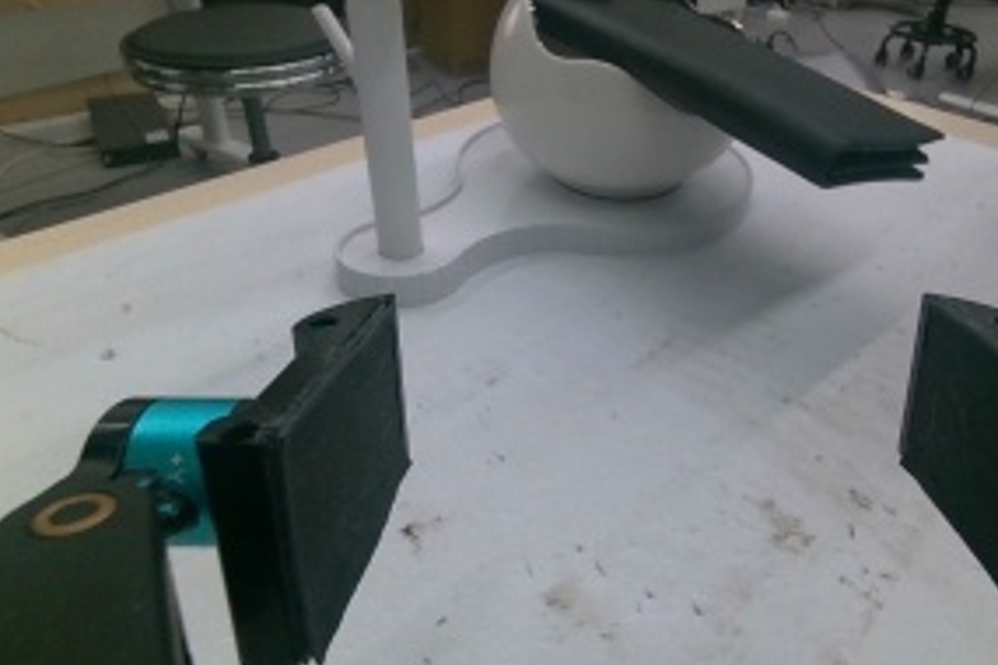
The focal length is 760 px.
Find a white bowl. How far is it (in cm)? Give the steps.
Pixel: (590, 117)
Edges: (508, 5), (662, 191)
Span in the image = √((662 − 508)² + (191 − 5)²) = 241 px
Physical span ≈ 11.5 cm
Distance from the camera = focal length × physical span ÷ span in the image = 760 × 11.5 ÷ 241 = 36.3 cm
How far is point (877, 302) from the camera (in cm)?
35.6
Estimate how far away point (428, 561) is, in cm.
22.4
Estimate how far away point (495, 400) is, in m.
0.284
